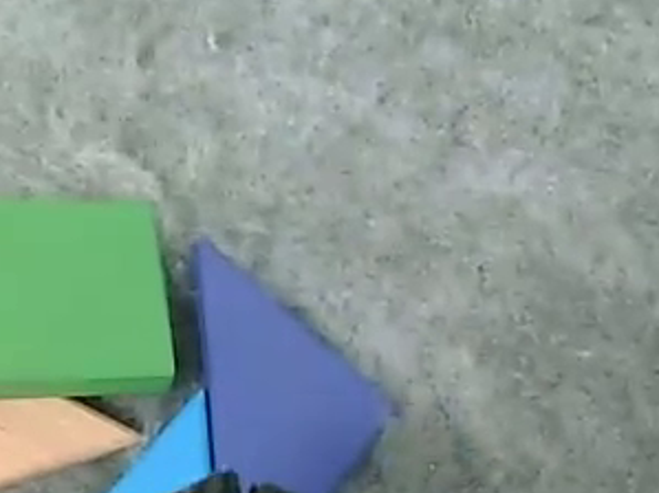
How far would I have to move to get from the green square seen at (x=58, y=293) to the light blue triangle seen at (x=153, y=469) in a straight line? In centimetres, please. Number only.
3.4
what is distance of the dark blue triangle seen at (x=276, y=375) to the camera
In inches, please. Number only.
6.9
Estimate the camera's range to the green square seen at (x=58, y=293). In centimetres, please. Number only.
16.8
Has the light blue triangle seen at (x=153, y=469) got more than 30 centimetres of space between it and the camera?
Nope
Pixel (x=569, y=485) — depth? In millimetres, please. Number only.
184
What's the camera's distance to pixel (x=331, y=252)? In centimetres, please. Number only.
19.3
